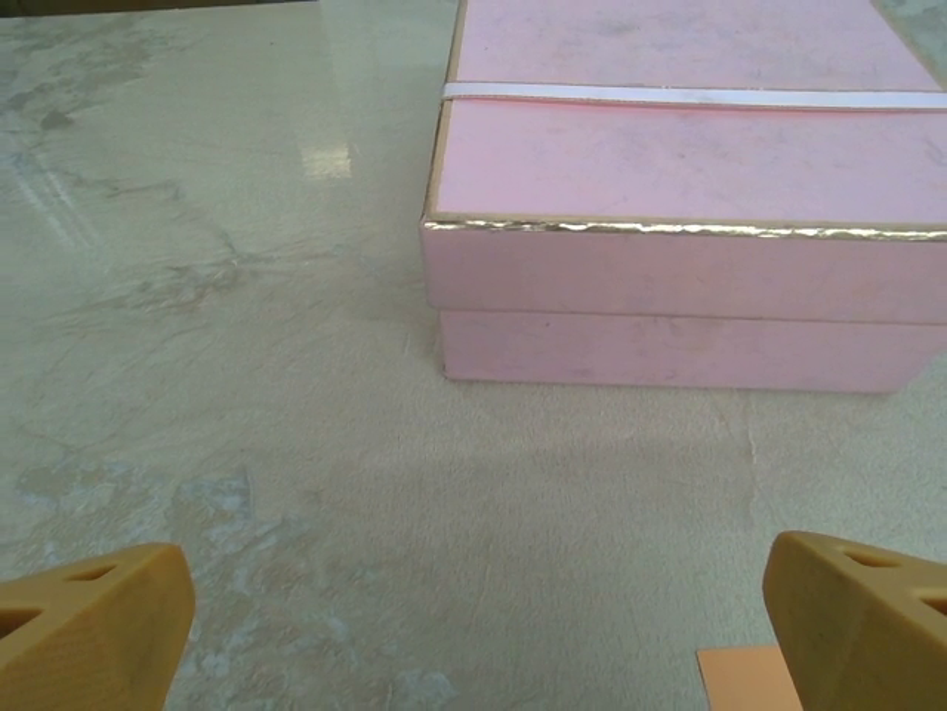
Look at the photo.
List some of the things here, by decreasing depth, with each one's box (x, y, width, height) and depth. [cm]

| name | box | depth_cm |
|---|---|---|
| pink box | [422, 0, 525, 393] | 14.3 |
| orange paper | [697, 646, 105, 65] | 13.8 |

